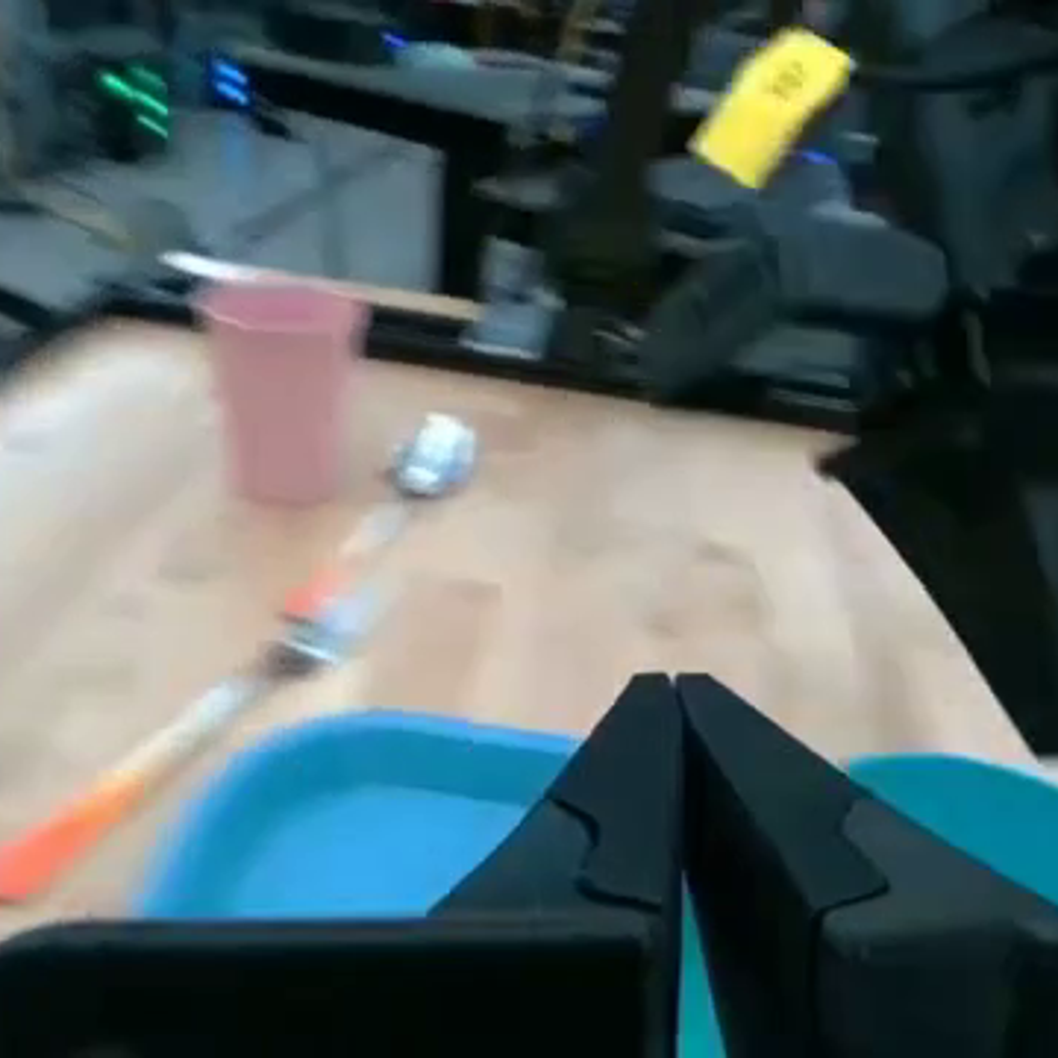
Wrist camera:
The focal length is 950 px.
Lengthwise, the pink plastic cup comes in at around 12.6 centimeters.
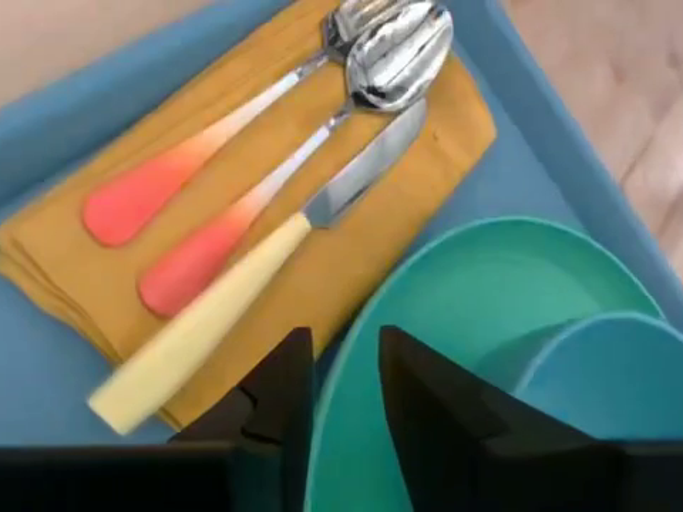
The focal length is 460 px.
Lengthwise, the utensil handle at (167, 361) comes in at around 10.8 centimeters.
